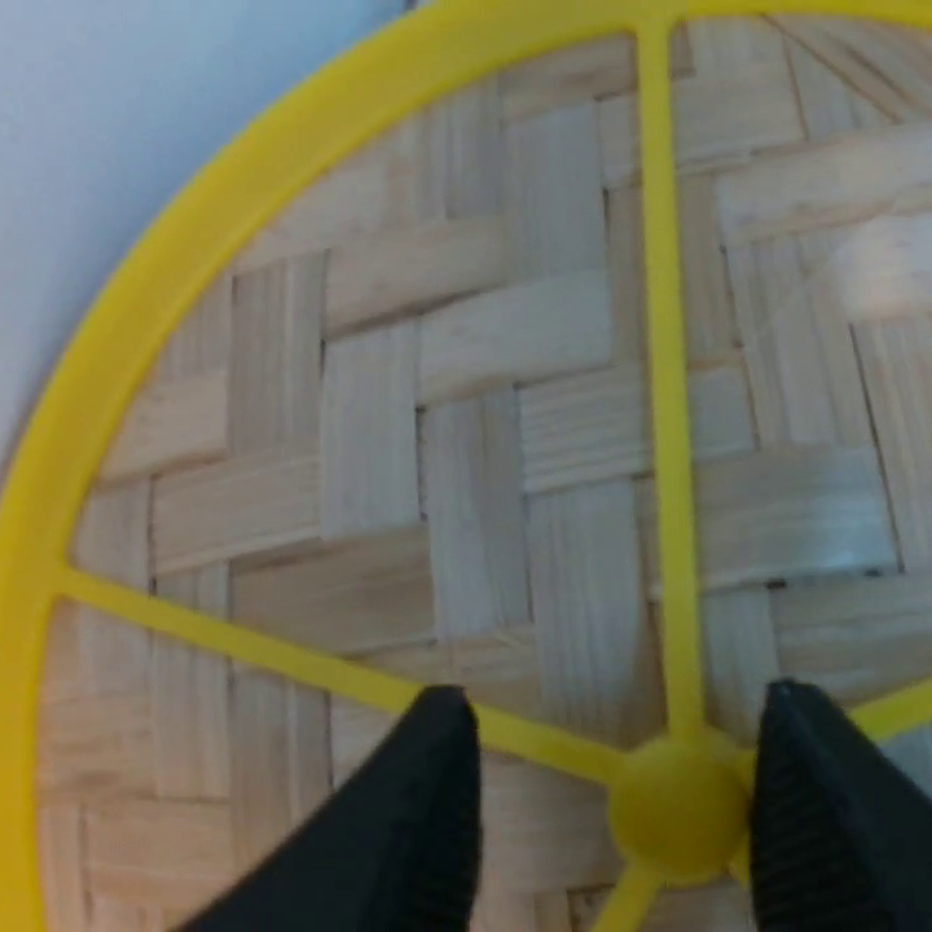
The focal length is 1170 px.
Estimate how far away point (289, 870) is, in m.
0.08
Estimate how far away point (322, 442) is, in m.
0.15
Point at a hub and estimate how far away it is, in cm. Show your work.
Location: (678, 800)
Opposite edges: (675, 742), (682, 885)
Apparent span = sqrt((682 - 675)**2 + (885 - 742)**2) = 143 px
Actual span ~ 1.5 cm
Depth = focal length * actual span / apparent span = 1170 * 1.5 / 143 = 12.3 cm
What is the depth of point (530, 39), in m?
0.16
